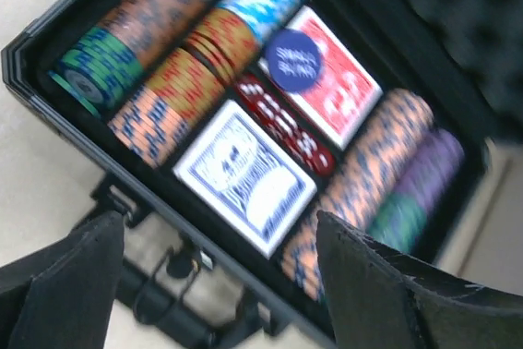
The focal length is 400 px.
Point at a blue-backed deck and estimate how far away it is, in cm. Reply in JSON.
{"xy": [245, 176], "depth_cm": 27.6}
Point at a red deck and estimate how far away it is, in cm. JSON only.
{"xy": [332, 91], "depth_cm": 30.8}
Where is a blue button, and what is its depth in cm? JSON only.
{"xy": [292, 62], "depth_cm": 29.3}
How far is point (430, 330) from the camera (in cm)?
6.8
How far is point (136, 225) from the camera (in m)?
0.235
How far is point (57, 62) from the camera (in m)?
0.226
